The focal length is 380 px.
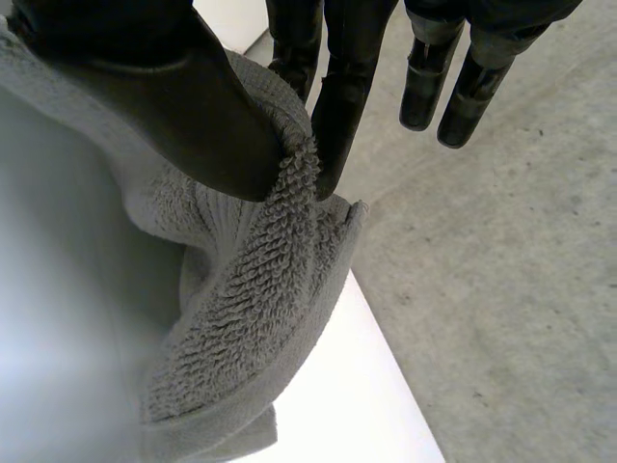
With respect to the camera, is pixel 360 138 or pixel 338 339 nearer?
pixel 338 339

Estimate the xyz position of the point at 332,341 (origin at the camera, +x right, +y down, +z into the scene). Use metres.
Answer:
(0.042, 0.176, 0.587)

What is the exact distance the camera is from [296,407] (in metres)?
0.442

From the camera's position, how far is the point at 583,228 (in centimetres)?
59.7

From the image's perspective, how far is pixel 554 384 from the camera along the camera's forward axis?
0.591 m

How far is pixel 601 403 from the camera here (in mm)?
559

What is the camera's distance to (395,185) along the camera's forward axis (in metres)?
0.778

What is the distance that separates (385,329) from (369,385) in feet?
0.543

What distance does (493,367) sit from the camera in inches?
25.23

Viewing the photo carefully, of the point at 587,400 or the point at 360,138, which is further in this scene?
the point at 360,138

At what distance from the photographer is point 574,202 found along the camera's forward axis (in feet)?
1.995

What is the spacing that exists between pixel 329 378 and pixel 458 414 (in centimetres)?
29.6

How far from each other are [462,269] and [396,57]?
1.540 feet

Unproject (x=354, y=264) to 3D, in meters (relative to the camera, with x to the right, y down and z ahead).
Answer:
(0.104, 0.077, 0.805)

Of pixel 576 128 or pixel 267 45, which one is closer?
pixel 576 128

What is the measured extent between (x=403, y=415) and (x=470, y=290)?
0.244 meters

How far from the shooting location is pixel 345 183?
843 millimetres

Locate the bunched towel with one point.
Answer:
(252, 309)
